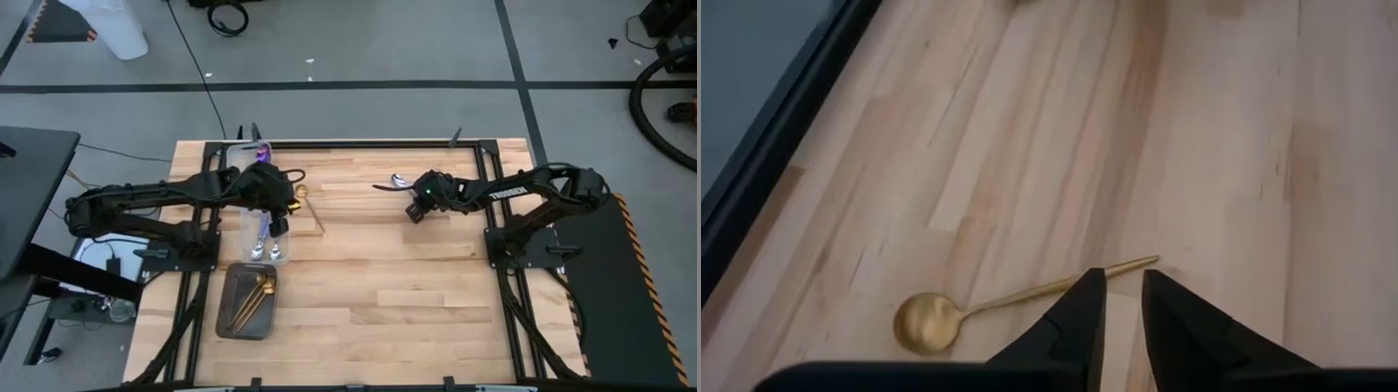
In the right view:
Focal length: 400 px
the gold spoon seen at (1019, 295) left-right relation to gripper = left
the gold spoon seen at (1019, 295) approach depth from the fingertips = 13.8cm
